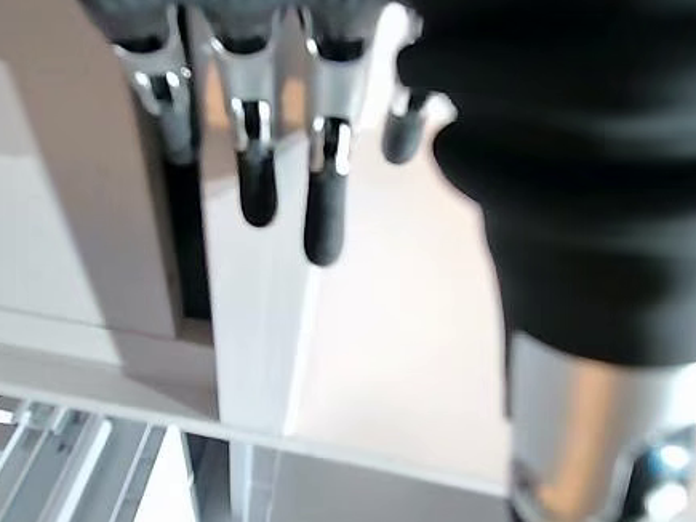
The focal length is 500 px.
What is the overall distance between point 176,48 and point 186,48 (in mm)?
38

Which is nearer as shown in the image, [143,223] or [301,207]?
[301,207]

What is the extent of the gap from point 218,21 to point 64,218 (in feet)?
0.557

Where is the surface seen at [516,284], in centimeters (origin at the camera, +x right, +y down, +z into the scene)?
(2.2, 0.3, 7.0)

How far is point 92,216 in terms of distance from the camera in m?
0.228

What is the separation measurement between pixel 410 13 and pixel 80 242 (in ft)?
0.735

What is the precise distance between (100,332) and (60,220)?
83mm

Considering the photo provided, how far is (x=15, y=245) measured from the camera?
24.7 centimetres

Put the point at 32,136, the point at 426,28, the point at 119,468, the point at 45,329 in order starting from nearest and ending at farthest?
the point at 426,28, the point at 32,136, the point at 45,329, the point at 119,468

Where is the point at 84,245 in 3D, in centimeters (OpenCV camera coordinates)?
(-13.1, -0.8, 24.1)

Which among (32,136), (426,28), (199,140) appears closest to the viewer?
(426,28)

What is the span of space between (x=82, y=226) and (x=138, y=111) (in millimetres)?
74

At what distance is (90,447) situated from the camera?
14.40 inches

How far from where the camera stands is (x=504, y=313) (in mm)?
76

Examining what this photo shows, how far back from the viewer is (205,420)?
0.299 meters

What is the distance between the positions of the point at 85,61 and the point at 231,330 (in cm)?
12.3

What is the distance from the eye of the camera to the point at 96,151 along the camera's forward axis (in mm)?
204

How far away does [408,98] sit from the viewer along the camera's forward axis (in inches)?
5.31

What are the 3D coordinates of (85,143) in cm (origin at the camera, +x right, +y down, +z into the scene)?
(-10.7, -4.8, 20.2)

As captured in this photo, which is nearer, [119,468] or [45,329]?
[45,329]

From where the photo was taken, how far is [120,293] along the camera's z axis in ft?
0.858

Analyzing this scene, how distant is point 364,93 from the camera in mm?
124

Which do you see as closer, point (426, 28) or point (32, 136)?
point (426, 28)
